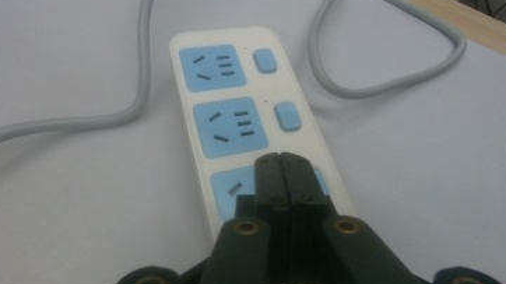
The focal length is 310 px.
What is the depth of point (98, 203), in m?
0.160
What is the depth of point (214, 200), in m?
0.140
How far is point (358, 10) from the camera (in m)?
0.268
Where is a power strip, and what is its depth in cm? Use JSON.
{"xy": [249, 119], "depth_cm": 16.2}
